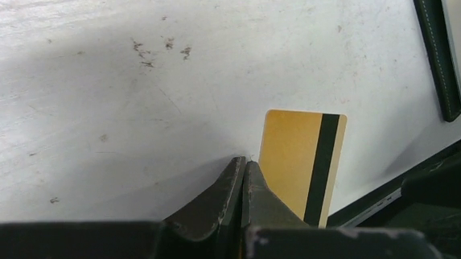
Input: Where would you grab the gold credit card seen at [301, 146], its right or left side, to pull it in toward the middle of the image?
Output: left
Input: Where should a robot be, left or right of the gold credit card seen at [301, 146], to pull it away from the side edge of the picture it's nearest?
Output: left
